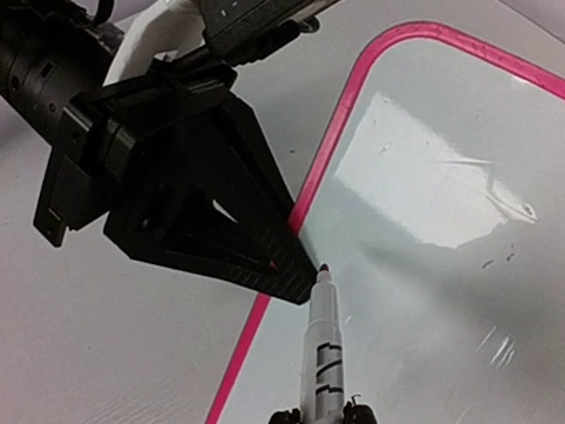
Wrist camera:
farthest of the spot at x=536, y=58 and the white marker seen at x=322, y=355: The spot at x=536, y=58
farthest of the spot at x=106, y=350 and the spot at x=253, y=402: The spot at x=106, y=350
farthest of the spot at x=517, y=203 and the spot at x=294, y=90: The spot at x=294, y=90
the spot at x=536, y=58–the white marker seen at x=322, y=355 distance: 50.4 cm
the spot at x=512, y=324 z distance from camera: 15.6 cm
the spot at x=531, y=369 depth value: 15.3 cm
the spot at x=253, y=402–the spot at x=106, y=350 distance: 16.8 cm
